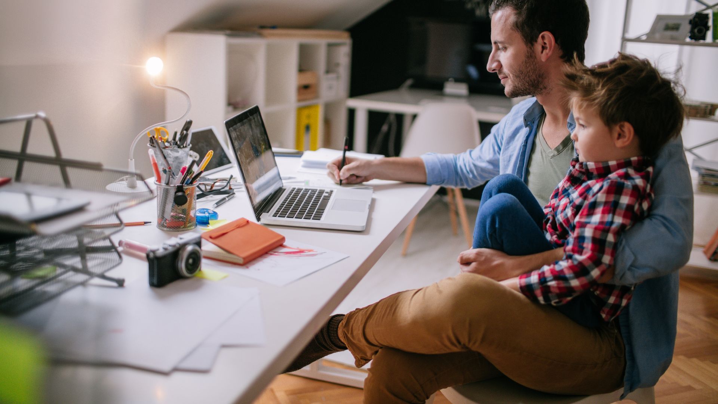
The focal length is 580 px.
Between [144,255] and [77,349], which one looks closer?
[77,349]

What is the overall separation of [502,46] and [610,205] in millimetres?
679

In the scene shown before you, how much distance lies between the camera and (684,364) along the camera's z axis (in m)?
2.13

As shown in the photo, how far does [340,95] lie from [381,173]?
2.34 meters

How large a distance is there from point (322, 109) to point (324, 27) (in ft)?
2.36

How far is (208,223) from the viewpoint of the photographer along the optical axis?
1.30m

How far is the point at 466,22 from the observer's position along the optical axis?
388 cm

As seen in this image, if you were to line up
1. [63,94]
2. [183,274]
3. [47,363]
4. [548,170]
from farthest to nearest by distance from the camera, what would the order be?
[63,94]
[548,170]
[183,274]
[47,363]

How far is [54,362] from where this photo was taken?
0.75 meters

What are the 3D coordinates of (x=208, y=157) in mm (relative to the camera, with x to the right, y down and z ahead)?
(-367, -108, 1400)

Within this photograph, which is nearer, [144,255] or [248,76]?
[144,255]

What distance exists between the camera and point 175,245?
99 cm

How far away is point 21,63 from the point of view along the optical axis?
194 centimetres

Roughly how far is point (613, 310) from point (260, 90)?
231cm

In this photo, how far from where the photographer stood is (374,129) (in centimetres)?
447

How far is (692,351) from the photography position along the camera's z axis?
2.24 meters

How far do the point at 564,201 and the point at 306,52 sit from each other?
9.17 ft

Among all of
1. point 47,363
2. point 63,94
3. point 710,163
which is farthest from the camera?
point 710,163

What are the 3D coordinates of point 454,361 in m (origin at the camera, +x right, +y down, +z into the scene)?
(0.18, 0.30, 1.10)

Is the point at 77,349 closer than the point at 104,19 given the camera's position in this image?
Yes

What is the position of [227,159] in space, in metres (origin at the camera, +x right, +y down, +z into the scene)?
(-0.41, -0.13, 1.81)

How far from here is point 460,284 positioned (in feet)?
3.30

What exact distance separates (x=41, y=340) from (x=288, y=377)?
1.22 metres
